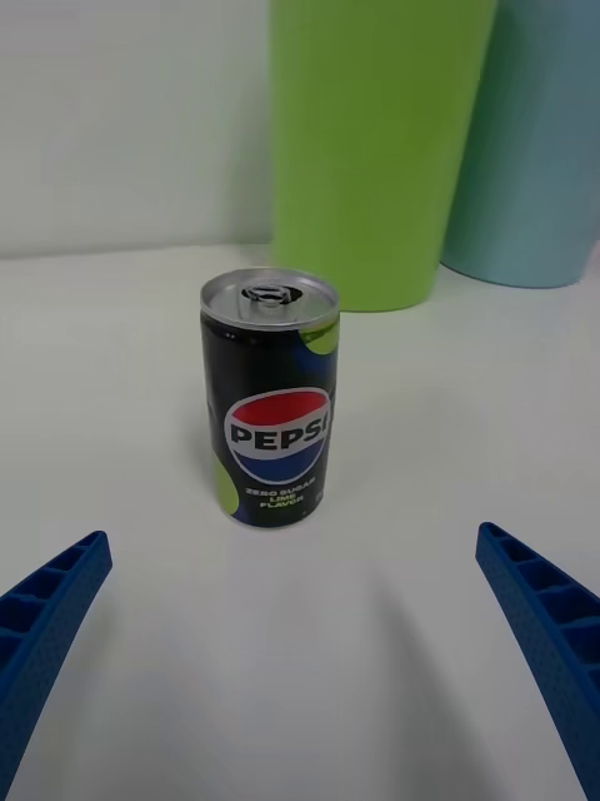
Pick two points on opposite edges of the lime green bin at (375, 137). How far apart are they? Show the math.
True size: about 14.1 cm
Edge pixels: (273, 156), (461, 156)
Size in the image = 461 - 273 = 188 px
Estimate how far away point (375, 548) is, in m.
0.211
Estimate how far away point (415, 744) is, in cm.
15.2
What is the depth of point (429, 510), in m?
0.229
